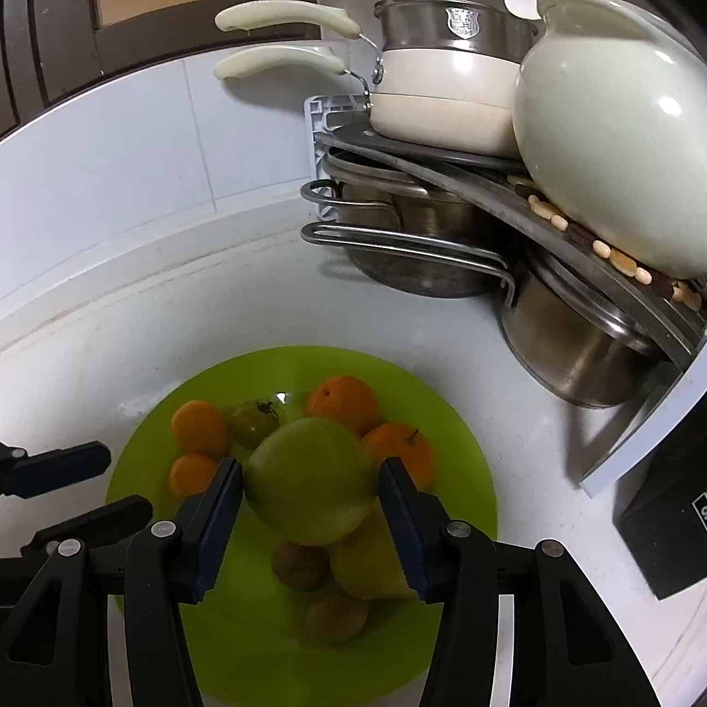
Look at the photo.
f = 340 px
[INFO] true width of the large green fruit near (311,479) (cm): 4.4
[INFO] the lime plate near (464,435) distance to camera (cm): 17.4
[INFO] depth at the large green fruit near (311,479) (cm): 10.0
